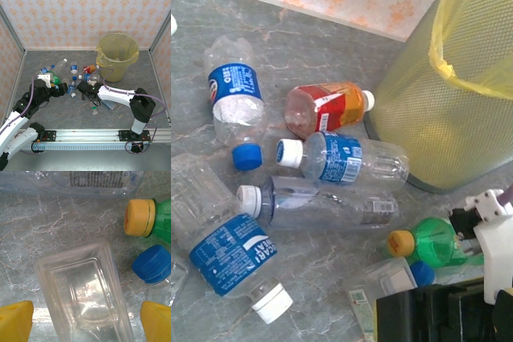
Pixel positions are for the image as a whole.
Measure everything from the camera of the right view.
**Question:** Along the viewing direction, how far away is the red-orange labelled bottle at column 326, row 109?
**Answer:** 40.5 centimetres

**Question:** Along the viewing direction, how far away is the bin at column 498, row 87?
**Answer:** 33.6 centimetres

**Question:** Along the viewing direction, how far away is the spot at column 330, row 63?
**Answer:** 55.4 centimetres

